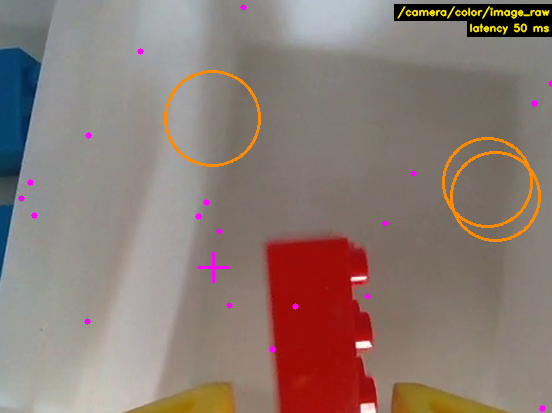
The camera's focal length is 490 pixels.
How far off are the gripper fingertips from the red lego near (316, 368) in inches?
0.3

